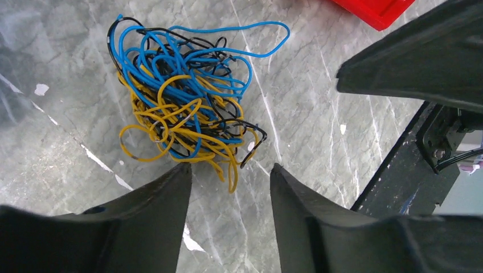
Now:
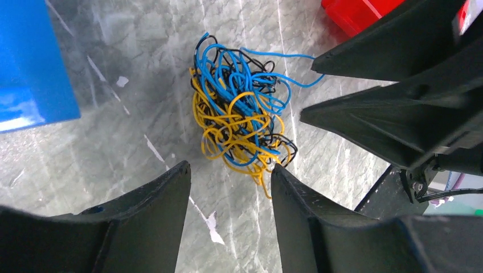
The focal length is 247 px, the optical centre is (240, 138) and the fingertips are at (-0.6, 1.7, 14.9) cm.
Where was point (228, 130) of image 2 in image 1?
[162, 124]
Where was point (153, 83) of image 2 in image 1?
[80, 86]
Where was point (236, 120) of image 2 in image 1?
[174, 110]
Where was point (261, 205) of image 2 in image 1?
[242, 202]
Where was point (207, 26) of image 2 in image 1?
[136, 10]
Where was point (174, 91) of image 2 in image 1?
[108, 91]
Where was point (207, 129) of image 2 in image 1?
[147, 127]
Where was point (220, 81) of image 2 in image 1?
[144, 68]
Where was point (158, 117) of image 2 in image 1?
[94, 123]
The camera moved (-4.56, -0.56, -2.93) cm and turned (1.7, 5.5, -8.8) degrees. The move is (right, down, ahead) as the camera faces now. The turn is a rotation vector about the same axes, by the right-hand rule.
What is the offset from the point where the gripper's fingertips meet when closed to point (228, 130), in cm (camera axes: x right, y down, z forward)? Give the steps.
In image 1: (162, 124)
Lens distortion: small
Corrected for the turn = (162, 124) rotated by (-1.7, -5.5, 8.8) degrees = (138, 117)
Parallax in x = 138 - 228 = -90 px
Pixels from centre = 138 - 240 = -102 px
Depth = (focal length * move right - pixels from centre * move ahead) / parallax = (247 * (-4.56) - (-102) * (-2.93)) / (-90) = (-1126.32 - 298.86) / (-90) = -1425.18 / (-90) = 15.8 cm
Right of the camera = (x - centre x) * depth / focal length = (228 - 240) * 15.8 / 247 = -0.8 cm
Down from the camera = (y - centre y) * depth / focal length = (130 - 138) * 15.8 / 247 = -0.5 cm
From the fingertips = (right, down, depth) - fingertips = (-0.8, -0.5, 15.8) - (-0.6, 1.7, 14.9) = (-0.2, -2.2, 0.9) cm
If I closed now, would that point be between the fingertips? no
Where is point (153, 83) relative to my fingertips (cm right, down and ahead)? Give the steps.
In image 1: (80, 86)
Lens distortion: small
Corrected for the turn = (80, 86) rotated by (-1.7, -5.5, 8.8) degrees = (56, 63)
Parallax in x = 56 - 153 = -97 px
Pixels from centre = 56 - 240 = -184 px
Depth = (focal length * move right - pixels from centre * move ahead) / parallax = (247 * (-4.56) - (-184) * (-2.93)) / (-97) = (-1126.32 - 539.12) / (-97) = -1665.44 / (-97) = 17.2 cm
Right of the camera = (x - centre x) * depth / focal length = (153 - 240) * 17.2 / 247 = -6.1 cm
Down from the camera = (y - centre y) * depth / focal length = (83 - 138) * 17.2 / 247 = -3.8 cm
From the fingertips = (right, down, depth) - fingertips = (-6.1, -3.8, 17.2) - (-0.6, 1.7, 14.9) = (-5.5, -5.5, 2.3) cm
If I closed now, would that point be between the fingertips? no
